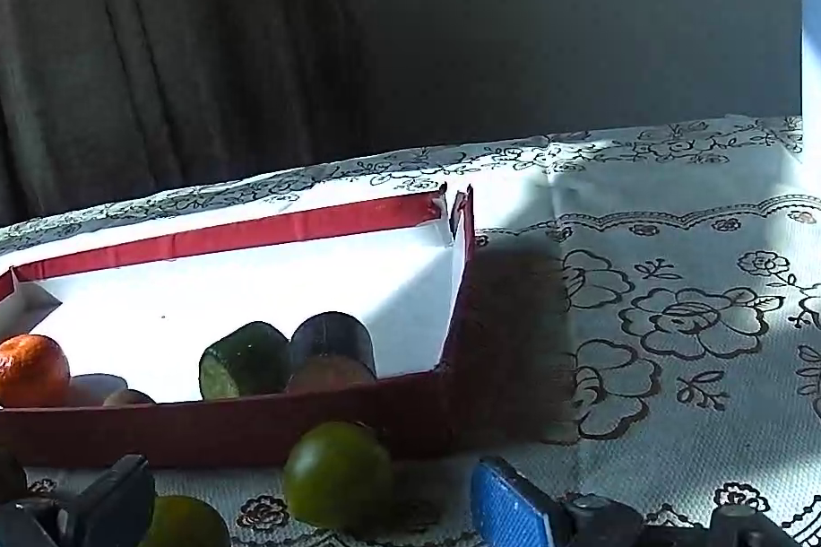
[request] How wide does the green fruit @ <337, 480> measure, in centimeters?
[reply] 3.4
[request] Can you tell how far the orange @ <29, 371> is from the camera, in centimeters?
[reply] 30.7
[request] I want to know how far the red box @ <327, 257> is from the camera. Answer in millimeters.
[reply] 405
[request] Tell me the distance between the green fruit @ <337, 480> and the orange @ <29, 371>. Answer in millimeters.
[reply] 183
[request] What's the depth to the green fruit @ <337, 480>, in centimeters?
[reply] 19.8
